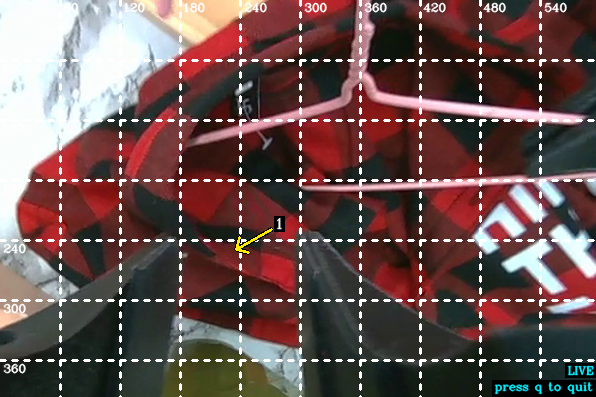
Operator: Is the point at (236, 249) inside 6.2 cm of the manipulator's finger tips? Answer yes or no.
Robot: no
